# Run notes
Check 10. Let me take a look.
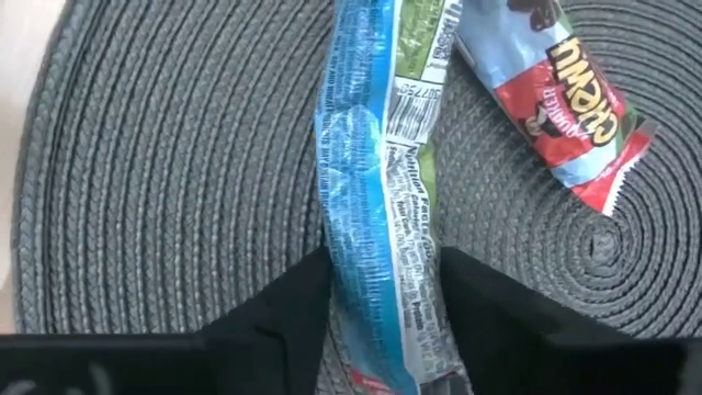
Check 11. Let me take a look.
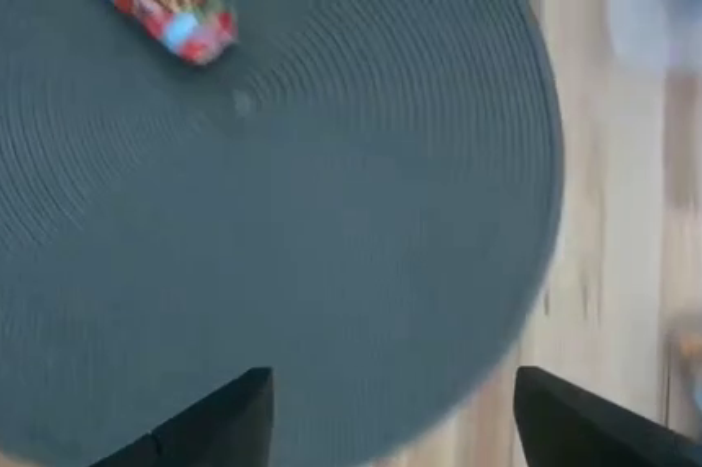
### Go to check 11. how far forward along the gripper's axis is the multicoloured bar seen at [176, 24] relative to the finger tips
17.1 cm

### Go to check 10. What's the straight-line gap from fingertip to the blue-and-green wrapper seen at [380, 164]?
3.4 cm

